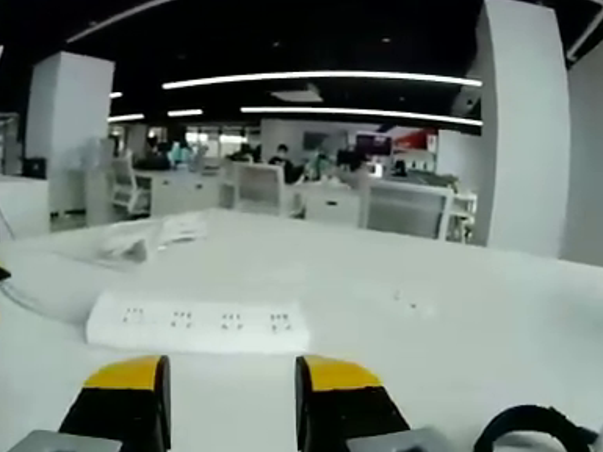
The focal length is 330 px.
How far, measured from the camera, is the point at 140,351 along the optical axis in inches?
10.26

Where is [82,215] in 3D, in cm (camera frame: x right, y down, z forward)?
(-303.0, -14.2, 391.0)

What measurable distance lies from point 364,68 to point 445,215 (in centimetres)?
372.1

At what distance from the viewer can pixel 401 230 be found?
5.037 feet

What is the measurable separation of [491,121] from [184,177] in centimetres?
282.8

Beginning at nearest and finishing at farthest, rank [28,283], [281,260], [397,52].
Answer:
[28,283] < [281,260] < [397,52]

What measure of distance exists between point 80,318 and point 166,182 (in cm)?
297.1

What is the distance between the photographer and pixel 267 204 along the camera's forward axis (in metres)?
2.539

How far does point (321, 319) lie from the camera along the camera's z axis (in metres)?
0.396

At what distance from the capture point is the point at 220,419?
0.204 metres

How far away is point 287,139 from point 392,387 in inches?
187.95

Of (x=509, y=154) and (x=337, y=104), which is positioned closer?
(x=509, y=154)

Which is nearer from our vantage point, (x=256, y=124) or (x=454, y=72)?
(x=454, y=72)

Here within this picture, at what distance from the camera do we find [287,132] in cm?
480.5

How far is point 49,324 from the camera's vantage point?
0.873 ft

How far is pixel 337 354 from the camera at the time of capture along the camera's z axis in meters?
0.319

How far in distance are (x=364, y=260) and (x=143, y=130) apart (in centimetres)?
507.1

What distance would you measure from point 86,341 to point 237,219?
77.4 cm

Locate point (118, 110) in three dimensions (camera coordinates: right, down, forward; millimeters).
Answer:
(-3124, -2055, 4906)

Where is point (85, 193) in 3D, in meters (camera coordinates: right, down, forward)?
(-2.746, -0.421, 3.600)

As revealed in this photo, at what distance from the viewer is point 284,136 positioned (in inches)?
189.71

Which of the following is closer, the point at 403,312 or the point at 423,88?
the point at 403,312

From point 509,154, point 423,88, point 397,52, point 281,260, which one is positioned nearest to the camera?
point 281,260
